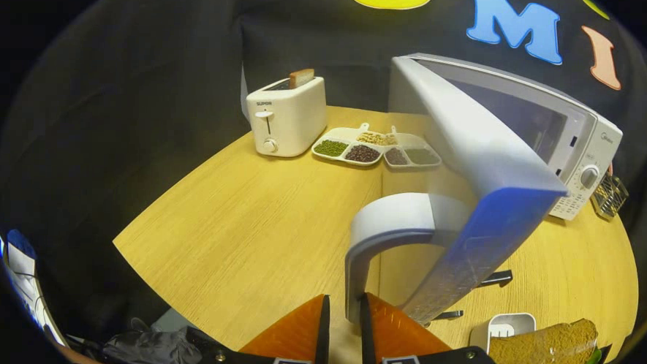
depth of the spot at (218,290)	27.1 centimetres
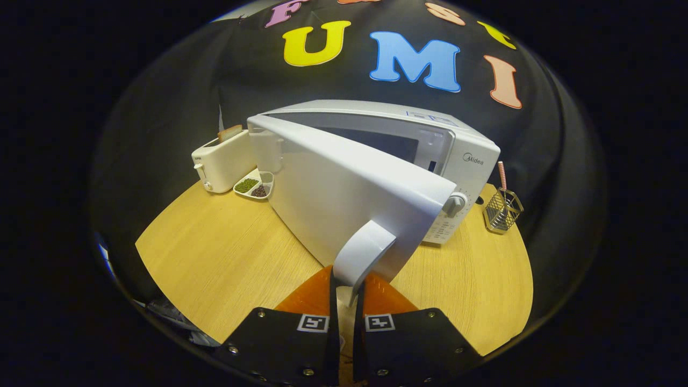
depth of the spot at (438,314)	5.9 centimetres
